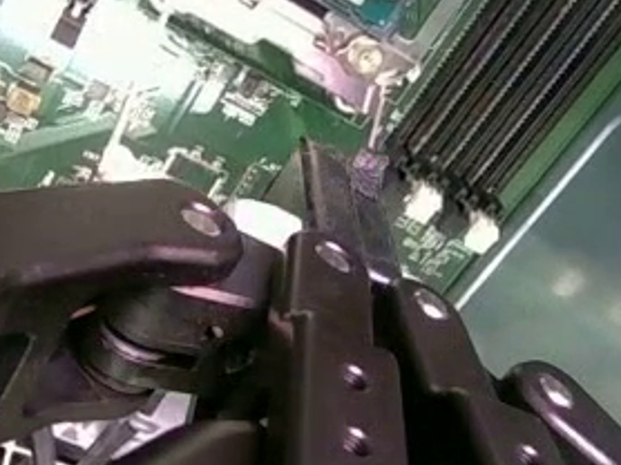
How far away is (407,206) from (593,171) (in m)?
0.05

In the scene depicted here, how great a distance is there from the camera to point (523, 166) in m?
0.26

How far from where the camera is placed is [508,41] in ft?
0.78

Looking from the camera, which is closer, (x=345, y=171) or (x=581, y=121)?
(x=345, y=171)

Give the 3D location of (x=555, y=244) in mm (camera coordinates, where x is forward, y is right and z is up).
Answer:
(249, 67, -4)

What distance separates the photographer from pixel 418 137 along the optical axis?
0.25 m

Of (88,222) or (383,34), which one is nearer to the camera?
(88,222)

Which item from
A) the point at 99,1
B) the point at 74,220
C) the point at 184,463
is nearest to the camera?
the point at 184,463

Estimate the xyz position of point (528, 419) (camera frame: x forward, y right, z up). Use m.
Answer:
(0.104, 0.025, -0.022)

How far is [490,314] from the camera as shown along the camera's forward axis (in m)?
0.26

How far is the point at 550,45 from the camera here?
9.42 inches

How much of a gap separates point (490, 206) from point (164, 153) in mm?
92

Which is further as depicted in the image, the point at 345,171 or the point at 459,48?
the point at 459,48

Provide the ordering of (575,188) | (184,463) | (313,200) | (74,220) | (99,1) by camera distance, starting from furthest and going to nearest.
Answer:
(575,188) → (99,1) → (313,200) → (74,220) → (184,463)

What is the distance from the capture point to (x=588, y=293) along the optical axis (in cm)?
22.9

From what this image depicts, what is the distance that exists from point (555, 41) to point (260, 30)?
0.08 meters

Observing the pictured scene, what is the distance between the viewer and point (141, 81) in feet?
0.77

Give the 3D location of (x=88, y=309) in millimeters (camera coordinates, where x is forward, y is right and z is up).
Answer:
(108, -28, -10)

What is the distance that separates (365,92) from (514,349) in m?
0.08

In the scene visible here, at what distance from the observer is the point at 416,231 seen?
0.882 ft

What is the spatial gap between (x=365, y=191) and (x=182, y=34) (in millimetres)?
95

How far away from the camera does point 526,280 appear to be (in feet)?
0.83
